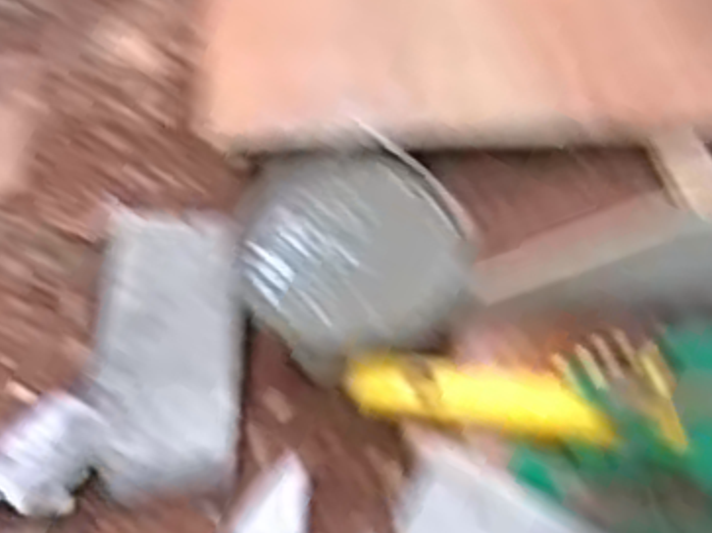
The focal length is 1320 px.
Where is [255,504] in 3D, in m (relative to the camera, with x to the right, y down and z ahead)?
(-0.103, 0.245, 1.378)

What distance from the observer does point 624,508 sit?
4.206ft

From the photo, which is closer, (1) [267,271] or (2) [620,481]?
(2) [620,481]

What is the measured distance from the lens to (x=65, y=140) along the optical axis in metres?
1.767

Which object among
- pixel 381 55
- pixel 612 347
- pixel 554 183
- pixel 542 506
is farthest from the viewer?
pixel 381 55

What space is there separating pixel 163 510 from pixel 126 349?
7.27 inches

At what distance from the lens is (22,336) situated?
1.610 m

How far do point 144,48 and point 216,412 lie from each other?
2.041 feet

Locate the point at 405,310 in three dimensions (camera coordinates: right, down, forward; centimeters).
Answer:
(5.2, 4.7, 140.2)

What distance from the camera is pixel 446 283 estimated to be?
1391 mm

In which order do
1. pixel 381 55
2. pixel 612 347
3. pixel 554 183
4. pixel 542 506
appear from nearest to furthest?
1. pixel 542 506
2. pixel 612 347
3. pixel 554 183
4. pixel 381 55

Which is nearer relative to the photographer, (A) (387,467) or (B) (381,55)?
(A) (387,467)

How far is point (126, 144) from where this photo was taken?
5.802 feet

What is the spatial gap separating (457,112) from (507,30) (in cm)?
17.9

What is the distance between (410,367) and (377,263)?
0.406ft

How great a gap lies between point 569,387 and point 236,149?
21.48 inches

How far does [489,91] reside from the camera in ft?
5.846

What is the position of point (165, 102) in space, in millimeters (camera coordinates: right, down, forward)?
(-256, -221, 1801)

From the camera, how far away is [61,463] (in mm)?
1408

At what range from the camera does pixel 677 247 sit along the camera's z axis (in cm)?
141.7

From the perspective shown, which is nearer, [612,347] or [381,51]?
[612,347]

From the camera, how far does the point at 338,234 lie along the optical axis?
146.6 cm

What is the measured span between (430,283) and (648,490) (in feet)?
1.017
